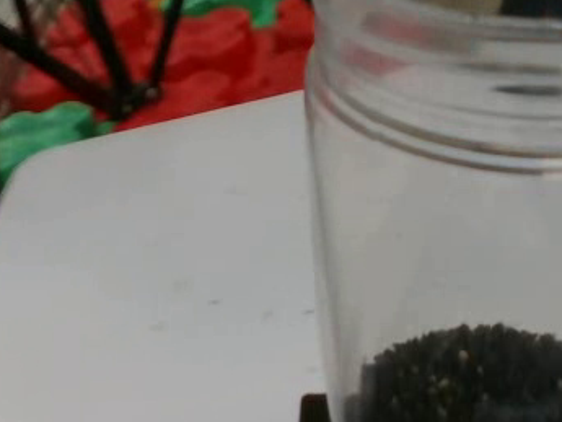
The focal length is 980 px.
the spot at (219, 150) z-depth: 74.6 cm
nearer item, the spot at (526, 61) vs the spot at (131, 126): the spot at (526, 61)
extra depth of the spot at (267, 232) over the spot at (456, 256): 51.1 cm
